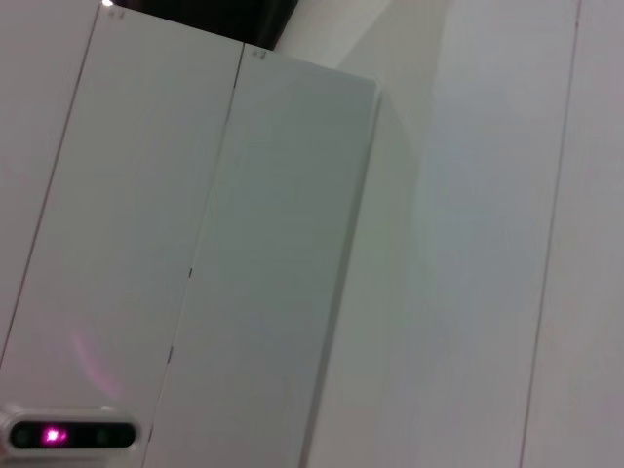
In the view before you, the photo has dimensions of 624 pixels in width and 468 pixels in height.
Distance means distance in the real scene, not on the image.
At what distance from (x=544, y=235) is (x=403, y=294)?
0.36m

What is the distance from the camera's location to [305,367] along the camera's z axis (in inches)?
59.34

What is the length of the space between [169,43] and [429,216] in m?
0.90

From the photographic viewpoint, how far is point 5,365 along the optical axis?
1.45m

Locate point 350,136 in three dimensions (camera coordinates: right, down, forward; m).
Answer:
(0.084, -0.264, 1.559)

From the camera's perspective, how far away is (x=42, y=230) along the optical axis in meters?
1.46

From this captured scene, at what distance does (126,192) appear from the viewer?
1.48 meters

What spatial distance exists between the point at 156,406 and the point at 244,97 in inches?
32.05

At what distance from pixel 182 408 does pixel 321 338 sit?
384mm

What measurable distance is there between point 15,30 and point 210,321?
0.87m

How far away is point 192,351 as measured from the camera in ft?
4.87

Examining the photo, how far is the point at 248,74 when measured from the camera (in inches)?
60.79

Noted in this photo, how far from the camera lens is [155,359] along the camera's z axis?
4.839 feet

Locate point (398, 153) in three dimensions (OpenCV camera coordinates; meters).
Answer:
(0.183, -0.191, 1.354)

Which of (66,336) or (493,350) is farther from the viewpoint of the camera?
(66,336)

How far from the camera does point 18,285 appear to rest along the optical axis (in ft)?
4.75

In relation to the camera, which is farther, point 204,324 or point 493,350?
point 204,324

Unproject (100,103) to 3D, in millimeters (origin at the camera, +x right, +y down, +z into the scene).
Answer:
(-546, -334, 1492)

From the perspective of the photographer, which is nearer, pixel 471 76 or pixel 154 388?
pixel 471 76

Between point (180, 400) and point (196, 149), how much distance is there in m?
0.63

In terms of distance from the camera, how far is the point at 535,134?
794 millimetres

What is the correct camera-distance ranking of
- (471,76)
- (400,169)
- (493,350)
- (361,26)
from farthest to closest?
(361,26), (400,169), (471,76), (493,350)

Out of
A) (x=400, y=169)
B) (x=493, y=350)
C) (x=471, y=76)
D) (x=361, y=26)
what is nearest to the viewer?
(x=493, y=350)
